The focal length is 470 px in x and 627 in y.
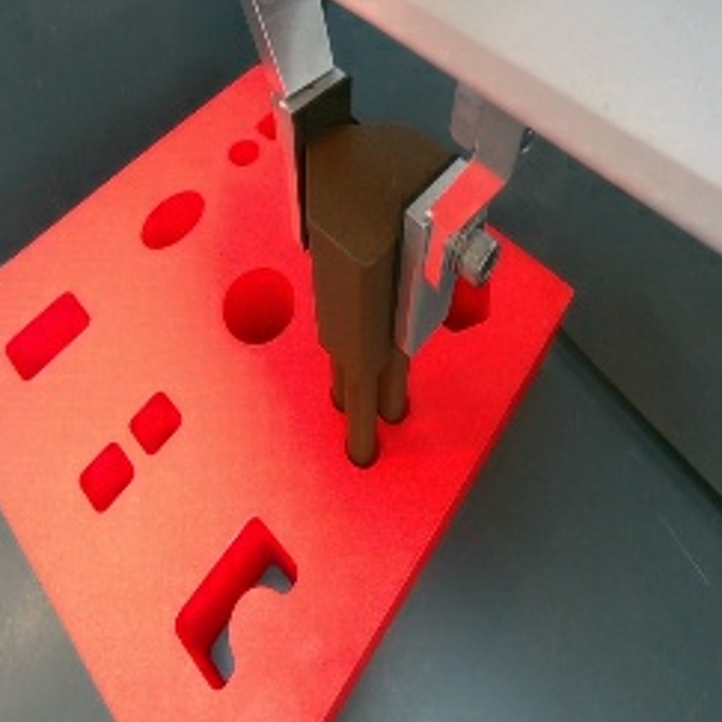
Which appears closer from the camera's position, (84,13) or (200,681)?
(200,681)

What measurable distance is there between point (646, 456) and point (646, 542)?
0.119ft

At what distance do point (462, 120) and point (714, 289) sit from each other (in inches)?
7.77

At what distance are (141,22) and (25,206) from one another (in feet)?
0.389

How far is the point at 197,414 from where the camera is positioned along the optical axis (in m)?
0.198

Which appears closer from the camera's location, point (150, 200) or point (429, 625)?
point (429, 625)

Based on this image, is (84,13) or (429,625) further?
(84,13)

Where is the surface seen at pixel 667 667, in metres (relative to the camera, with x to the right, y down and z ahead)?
(0.135, 0.101, 0.208)

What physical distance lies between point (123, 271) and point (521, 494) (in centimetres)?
22.0

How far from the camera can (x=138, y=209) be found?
0.250 m

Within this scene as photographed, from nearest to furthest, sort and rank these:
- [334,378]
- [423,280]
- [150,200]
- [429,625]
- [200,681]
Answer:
1. [423,280]
2. [200,681]
3. [334,378]
4. [429,625]
5. [150,200]

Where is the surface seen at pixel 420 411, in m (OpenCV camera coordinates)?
(0.026, 0.016, 0.202)

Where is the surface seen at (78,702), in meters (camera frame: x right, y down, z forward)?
(-0.123, 0.112, 0.196)

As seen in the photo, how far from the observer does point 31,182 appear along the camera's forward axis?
293mm

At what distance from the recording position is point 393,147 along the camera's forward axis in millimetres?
128

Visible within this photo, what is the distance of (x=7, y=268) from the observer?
9.11 inches

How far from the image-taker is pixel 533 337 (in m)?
0.218

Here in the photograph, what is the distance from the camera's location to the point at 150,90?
1.020ft

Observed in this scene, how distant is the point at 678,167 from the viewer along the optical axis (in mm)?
61

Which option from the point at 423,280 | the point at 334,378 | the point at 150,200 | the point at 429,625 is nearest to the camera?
the point at 423,280

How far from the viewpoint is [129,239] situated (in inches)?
9.45

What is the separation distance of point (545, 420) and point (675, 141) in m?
0.211

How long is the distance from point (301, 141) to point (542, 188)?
195 mm
